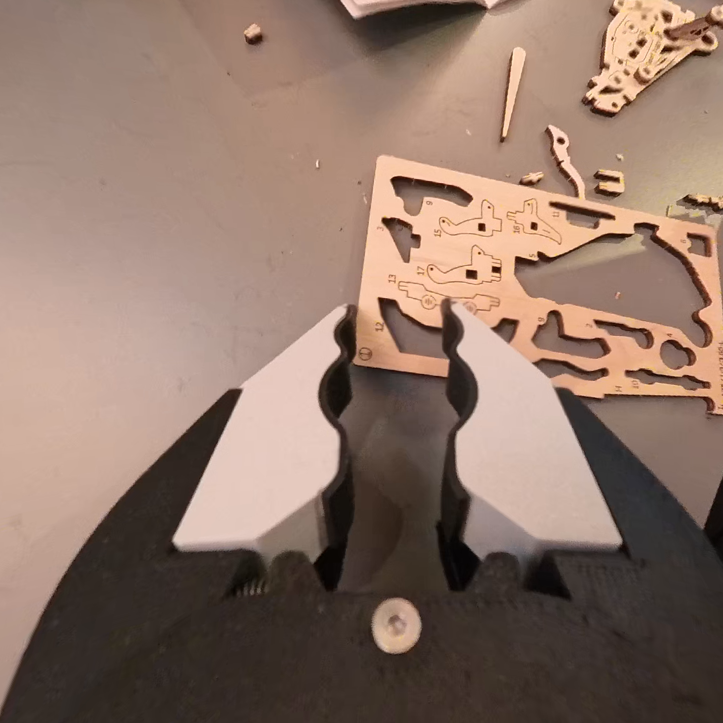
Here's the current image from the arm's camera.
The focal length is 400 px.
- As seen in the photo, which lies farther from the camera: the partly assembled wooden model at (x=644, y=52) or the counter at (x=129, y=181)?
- the partly assembled wooden model
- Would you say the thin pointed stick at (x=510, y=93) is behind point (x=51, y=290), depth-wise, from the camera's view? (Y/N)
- Y
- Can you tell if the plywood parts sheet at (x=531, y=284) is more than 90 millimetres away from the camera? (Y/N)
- Y
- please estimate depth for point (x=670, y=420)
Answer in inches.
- 6.3 inches
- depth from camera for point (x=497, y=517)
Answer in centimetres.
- 6.5 centimetres
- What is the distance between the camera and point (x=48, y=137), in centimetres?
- 16.5 centimetres
